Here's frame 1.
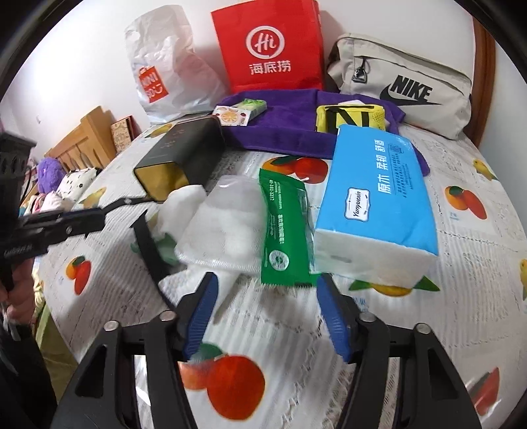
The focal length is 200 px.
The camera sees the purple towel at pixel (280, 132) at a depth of 0.246 m.
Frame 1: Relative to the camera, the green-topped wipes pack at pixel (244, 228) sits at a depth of 0.162 m.
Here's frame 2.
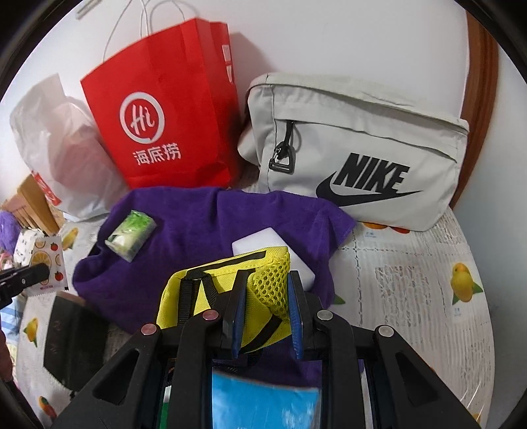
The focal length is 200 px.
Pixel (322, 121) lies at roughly 0.203 m from the camera.
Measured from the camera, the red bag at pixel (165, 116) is 0.221 m away.
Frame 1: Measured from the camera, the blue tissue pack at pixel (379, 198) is 0.121 m away.
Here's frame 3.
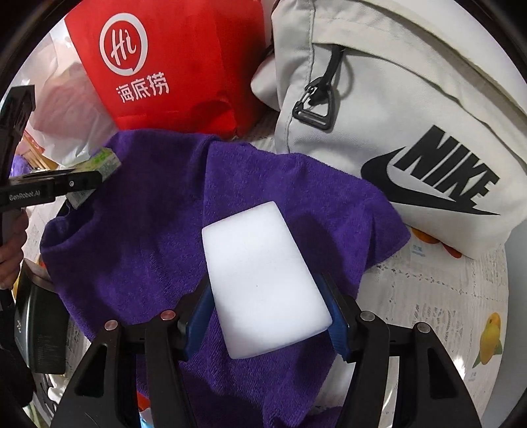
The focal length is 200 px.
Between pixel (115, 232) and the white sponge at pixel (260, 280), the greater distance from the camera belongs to pixel (115, 232).
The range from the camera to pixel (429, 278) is 0.137 m.
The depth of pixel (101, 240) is 0.168 m.
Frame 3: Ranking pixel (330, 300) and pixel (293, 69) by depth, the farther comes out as pixel (293, 69).
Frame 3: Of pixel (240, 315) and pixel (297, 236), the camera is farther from pixel (297, 236).
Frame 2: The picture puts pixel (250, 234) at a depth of 0.243 m.
